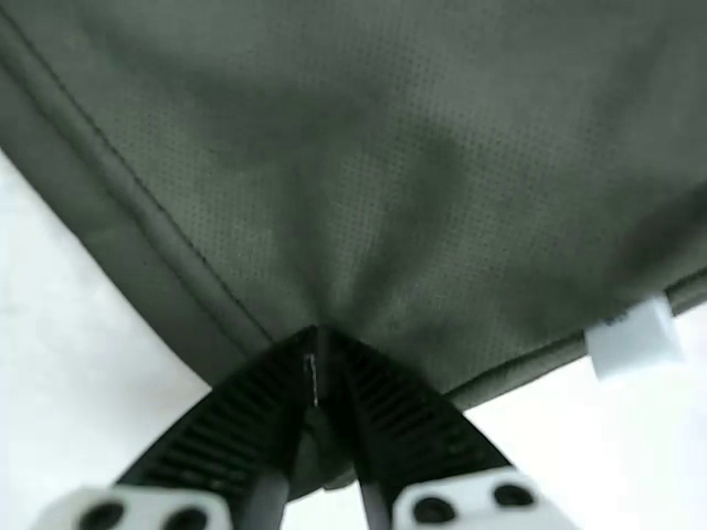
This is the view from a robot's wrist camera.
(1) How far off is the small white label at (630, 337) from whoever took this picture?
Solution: Approximately 11.6 centimeters.
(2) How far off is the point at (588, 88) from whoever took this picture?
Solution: Approximately 10.6 centimeters.
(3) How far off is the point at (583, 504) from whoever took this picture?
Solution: Approximately 13.4 centimeters.
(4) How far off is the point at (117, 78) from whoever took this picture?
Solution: Approximately 10.8 centimeters.
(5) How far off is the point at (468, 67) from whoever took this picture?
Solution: Approximately 10.5 centimeters.
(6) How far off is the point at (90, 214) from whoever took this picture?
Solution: Approximately 11.9 centimeters.
